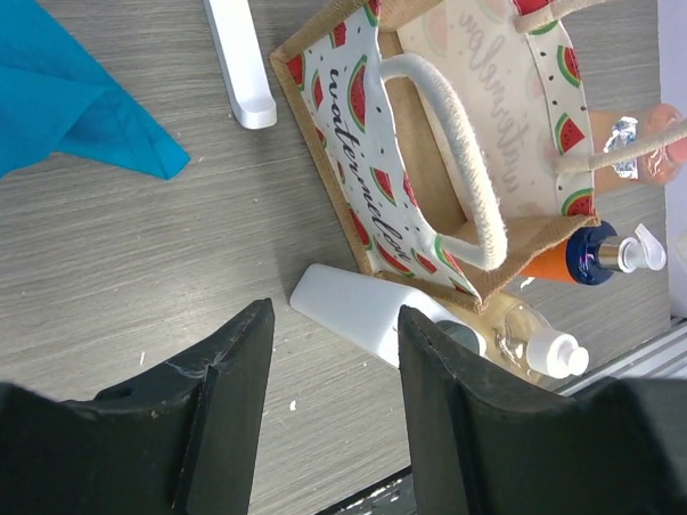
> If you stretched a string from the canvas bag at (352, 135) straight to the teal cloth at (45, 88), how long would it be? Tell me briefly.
Close to 20.0cm.
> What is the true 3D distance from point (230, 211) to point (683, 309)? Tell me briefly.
The distance is about 71.8cm.
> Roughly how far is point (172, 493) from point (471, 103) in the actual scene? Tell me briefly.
Around 38.3cm.
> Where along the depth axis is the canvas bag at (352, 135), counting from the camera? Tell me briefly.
That's 29.9cm.
